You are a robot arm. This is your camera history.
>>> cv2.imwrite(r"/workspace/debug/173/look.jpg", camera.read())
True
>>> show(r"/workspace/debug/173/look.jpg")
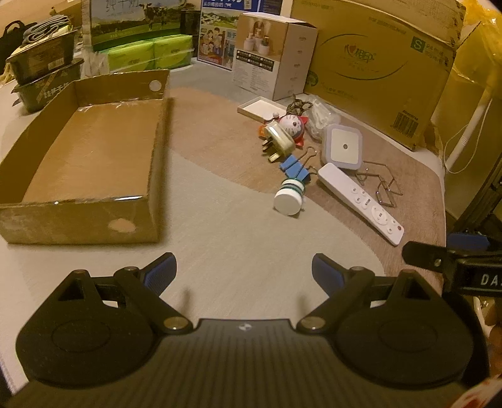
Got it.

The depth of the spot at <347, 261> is 23 cm.
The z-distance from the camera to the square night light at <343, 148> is 32 cm.
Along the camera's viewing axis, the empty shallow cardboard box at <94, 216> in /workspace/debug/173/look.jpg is 17 cm out.
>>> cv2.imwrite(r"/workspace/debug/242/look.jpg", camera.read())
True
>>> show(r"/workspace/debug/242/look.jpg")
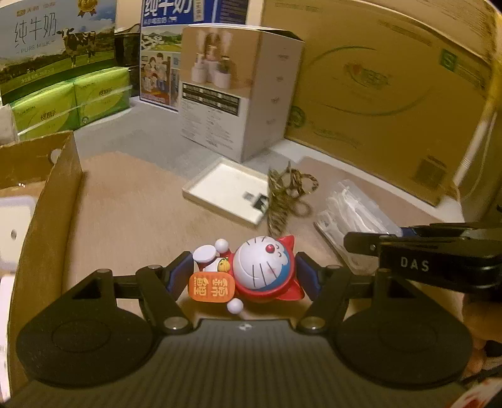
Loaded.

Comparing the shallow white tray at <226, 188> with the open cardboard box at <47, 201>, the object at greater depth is the shallow white tray.
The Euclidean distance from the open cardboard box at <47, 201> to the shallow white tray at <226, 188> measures 19 cm.
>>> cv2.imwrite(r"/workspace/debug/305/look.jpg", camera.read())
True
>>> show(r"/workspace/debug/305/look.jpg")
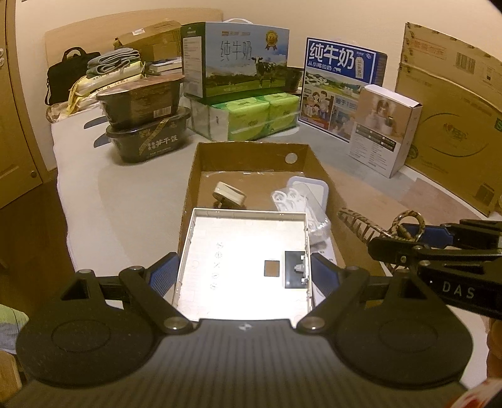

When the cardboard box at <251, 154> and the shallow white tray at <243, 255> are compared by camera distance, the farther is the cardboard box.
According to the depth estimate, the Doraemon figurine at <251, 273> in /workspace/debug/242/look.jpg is 13 cm from the camera.
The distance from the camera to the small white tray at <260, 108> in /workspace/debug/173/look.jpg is 43 cm.
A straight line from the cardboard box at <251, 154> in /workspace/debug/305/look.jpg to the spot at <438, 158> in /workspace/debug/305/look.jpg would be 49 cm long.
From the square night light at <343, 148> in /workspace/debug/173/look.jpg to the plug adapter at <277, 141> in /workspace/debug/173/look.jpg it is 10 cm.
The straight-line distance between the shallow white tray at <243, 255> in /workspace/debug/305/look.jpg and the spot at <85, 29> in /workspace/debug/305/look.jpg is 154 cm.
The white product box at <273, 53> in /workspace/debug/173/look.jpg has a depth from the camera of 40 cm.
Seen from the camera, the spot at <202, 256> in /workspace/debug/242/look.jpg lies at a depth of 14 cm.
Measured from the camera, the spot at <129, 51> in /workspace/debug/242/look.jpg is 43 cm away.
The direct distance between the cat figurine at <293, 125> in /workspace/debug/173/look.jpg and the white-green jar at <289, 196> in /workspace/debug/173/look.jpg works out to 14 cm.
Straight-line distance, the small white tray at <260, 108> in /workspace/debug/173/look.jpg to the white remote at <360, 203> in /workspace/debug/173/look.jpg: 27 cm.
